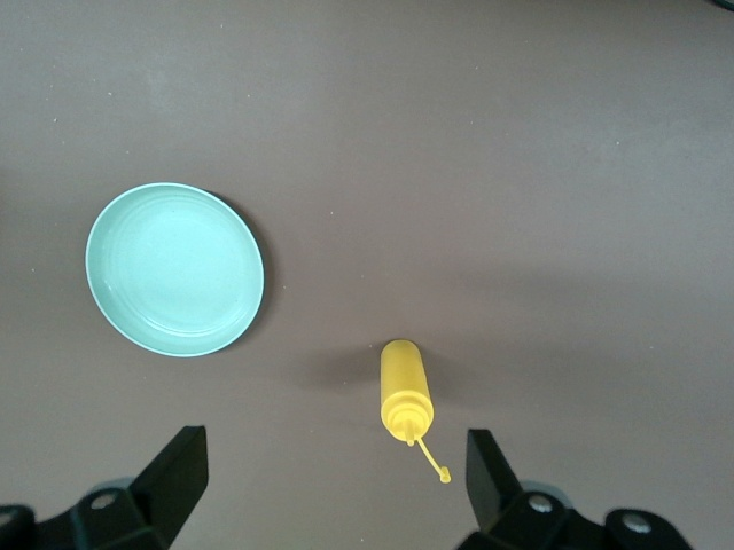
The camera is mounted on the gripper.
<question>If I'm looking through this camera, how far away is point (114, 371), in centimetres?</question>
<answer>Approx. 55 cm</answer>
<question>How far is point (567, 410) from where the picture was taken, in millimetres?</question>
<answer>Approx. 547 mm</answer>
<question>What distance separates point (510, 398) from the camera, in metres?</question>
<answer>Approx. 0.54 m</answer>
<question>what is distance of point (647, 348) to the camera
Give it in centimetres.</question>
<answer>Approx. 53 cm</answer>
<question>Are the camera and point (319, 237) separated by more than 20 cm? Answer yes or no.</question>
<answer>Yes</answer>
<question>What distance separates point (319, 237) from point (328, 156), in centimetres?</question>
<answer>Approx. 9 cm</answer>
